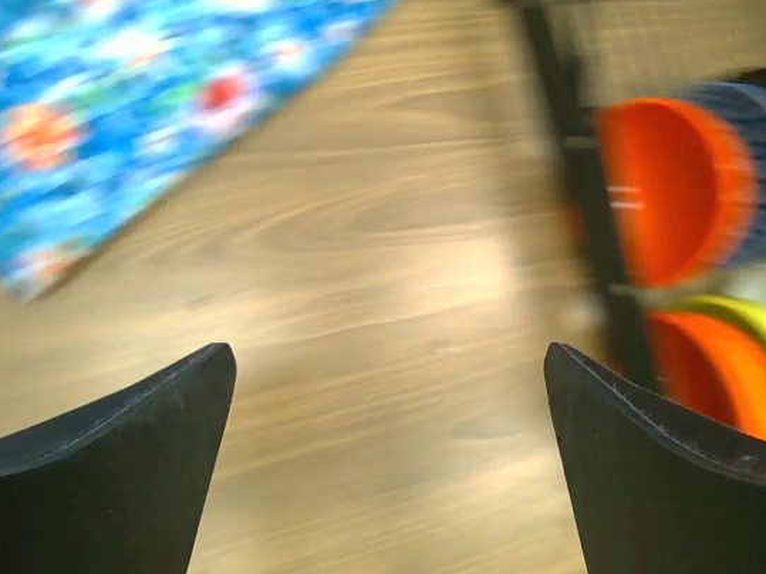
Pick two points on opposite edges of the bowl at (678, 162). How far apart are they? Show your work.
Real size ≈ 10.1 cm
Opposite edges: (665, 98), (700, 272)
Apparent size = √((700 - 665)² + (272 - 98)²) = 177 px
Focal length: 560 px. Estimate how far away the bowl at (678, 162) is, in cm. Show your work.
Distance = focal length · real size / apparent size = 560 · 10.1 / 177 = 32.0 cm
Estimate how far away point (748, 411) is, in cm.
28.9
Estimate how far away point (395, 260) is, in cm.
36.4
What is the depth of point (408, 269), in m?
0.37
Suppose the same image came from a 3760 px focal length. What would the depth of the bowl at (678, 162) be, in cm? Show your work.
Distance = focal length · real size / apparent size = 3760 · 10.1 / 177 = 214.6 cm
